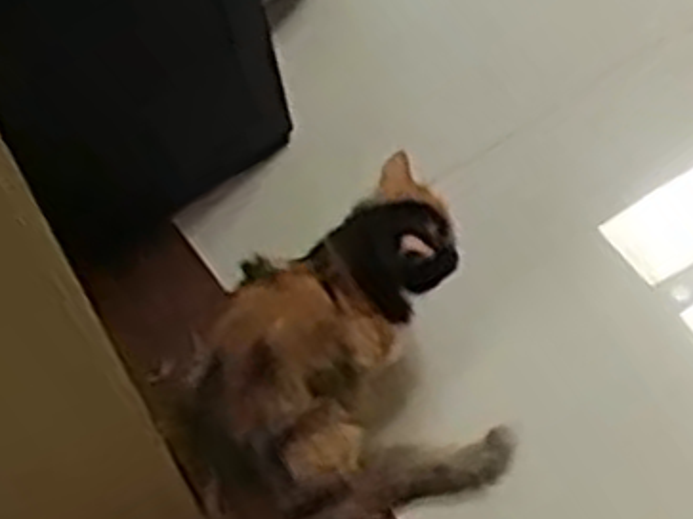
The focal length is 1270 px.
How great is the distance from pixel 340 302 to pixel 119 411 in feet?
1.072

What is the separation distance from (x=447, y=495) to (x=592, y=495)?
0.488 feet

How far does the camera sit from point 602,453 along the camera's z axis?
1188 millimetres

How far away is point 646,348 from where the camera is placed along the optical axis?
130.5 cm

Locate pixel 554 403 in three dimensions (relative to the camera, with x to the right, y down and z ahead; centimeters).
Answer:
(20.0, 13.8, 120.3)

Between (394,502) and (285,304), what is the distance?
0.198 m

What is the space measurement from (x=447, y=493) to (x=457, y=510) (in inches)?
0.69

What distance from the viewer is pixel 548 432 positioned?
1178 mm

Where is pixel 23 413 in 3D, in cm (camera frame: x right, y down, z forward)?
(-19.6, 9.4, 77.9)

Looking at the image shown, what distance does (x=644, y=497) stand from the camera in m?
1.174

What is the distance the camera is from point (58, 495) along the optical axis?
0.861 meters

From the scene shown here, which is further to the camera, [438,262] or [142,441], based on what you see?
[438,262]

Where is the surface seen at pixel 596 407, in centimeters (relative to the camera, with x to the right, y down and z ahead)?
(24.3, 14.4, 121.4)

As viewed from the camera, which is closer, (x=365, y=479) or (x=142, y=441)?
(x=142, y=441)

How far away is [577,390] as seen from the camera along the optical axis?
1.224m

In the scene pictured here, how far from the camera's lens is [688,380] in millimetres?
1297

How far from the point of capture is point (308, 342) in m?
1.086

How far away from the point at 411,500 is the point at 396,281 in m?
0.195

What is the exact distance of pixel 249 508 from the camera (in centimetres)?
111.3

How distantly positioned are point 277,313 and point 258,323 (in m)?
0.019
